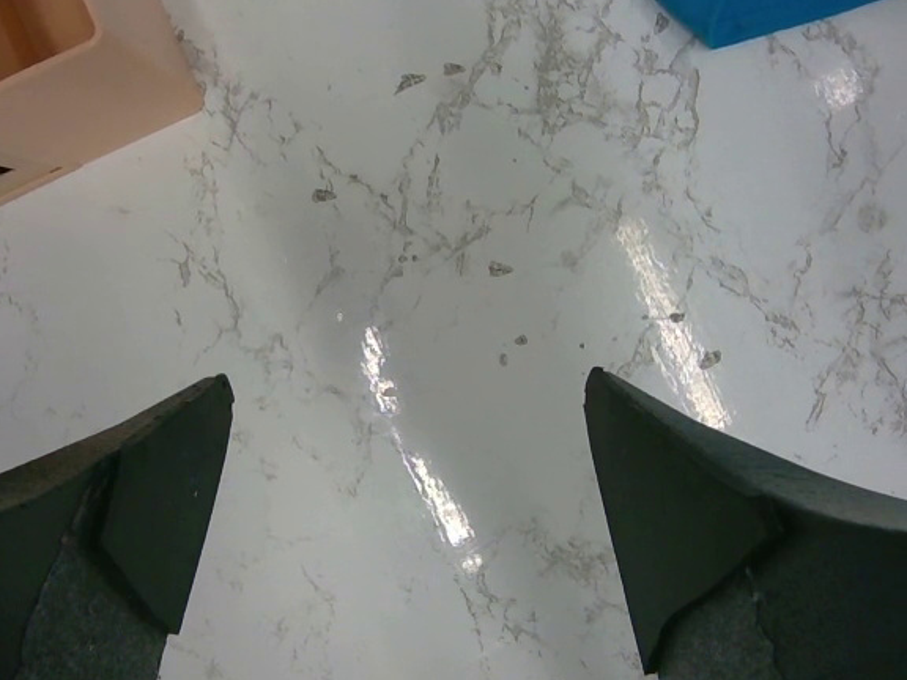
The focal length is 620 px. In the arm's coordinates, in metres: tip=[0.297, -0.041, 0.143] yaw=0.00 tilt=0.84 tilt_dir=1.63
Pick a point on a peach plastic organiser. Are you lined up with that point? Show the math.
Peach plastic organiser: at (73, 73)
Spot straight below the gripper: (427, 338)
Offset right in the picture ≈ -0.111 m
Offset up in the picture ≈ 0.095 m
Picture right, in the arm's axes = (cos(yaw), sin(yaw)) = (cos(0.00), sin(0.00)) = (1.000, 0.000)
Picture up, in the arm's axes = (-sin(yaw), cos(yaw)) = (0.000, 1.000)
Move = offset right · picture right + offset up · picture up = -0.111 · (1.000, 0.000) + 0.095 · (0.000, 1.000) = (-0.111, 0.095) m
Target = tip + move = (0.297, -0.041) + (-0.111, 0.095) = (0.186, 0.054) m
Length of the move = √((-0.111)² + 0.095²) = 0.146 m
Lined up (within 0.02 m)? 0.146 ≥ 0.02, so no
